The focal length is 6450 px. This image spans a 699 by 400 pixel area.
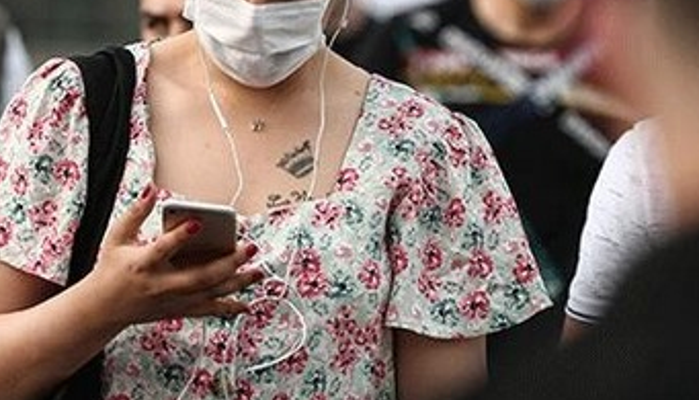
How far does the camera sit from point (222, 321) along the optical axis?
761 centimetres

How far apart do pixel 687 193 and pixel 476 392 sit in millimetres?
156

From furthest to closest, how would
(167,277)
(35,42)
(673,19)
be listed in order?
(35,42)
(167,277)
(673,19)

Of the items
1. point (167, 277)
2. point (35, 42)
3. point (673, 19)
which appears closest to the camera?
point (673, 19)

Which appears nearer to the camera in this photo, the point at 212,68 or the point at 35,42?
the point at 212,68

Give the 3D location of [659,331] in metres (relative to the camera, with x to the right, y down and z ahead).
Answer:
(0.16, 0.07, 3.34)

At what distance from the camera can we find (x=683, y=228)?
11.2 feet

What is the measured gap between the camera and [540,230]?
1260 cm

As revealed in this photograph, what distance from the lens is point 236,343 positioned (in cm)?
759

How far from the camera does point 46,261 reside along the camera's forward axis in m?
7.61

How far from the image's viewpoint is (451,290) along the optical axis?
777 centimetres

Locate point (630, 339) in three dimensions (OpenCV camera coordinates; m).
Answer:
(0.15, 0.07, 3.38)

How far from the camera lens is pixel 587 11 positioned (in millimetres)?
14264

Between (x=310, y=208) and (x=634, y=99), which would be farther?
(x=310, y=208)

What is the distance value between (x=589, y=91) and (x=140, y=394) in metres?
6.10

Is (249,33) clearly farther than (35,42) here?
No

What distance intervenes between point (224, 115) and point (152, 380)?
459mm

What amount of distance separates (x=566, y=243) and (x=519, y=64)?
1452 mm

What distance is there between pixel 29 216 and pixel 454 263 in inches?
21.4

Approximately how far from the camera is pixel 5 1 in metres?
58.2

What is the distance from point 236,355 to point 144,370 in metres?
0.13

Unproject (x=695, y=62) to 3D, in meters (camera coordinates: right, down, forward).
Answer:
(0.19, -0.07, 3.46)

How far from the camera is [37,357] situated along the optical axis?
744 cm
